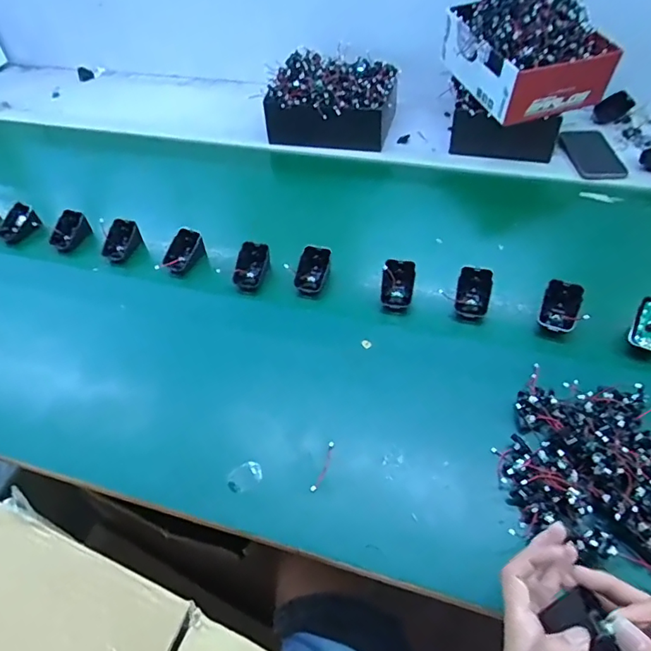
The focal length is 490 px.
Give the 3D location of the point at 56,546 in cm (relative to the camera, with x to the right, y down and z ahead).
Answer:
(-23.3, 19.1, 42.4)

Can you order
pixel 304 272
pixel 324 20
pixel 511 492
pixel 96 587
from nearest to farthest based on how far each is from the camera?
1. pixel 96 587
2. pixel 511 492
3. pixel 304 272
4. pixel 324 20

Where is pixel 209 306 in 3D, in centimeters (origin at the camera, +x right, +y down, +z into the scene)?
(-17.1, -2.8, 72.3)

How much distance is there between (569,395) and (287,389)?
33.9cm

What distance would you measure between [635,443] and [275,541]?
0.374 meters

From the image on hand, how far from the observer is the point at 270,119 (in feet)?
3.153

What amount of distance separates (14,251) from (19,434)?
0.374 metres

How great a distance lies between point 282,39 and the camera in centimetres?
124.3

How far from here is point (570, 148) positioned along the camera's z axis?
0.925 metres

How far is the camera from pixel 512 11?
32.29 inches

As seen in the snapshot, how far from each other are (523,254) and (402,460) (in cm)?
71.5

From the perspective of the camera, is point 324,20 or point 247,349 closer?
point 247,349

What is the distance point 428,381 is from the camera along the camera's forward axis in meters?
0.615

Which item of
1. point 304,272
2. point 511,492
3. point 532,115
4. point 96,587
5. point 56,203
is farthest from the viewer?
point 56,203

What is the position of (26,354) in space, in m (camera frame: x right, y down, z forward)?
(-0.411, 0.039, 0.673)

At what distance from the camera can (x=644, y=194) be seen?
78.9 cm

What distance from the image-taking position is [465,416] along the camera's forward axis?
567 mm

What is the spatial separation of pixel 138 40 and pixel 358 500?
1.353 metres

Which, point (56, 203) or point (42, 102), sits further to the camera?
point (56, 203)

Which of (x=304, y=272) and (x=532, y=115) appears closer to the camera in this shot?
(x=304, y=272)

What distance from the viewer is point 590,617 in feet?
1.092

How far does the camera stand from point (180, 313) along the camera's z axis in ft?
2.366

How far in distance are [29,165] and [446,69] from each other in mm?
1097
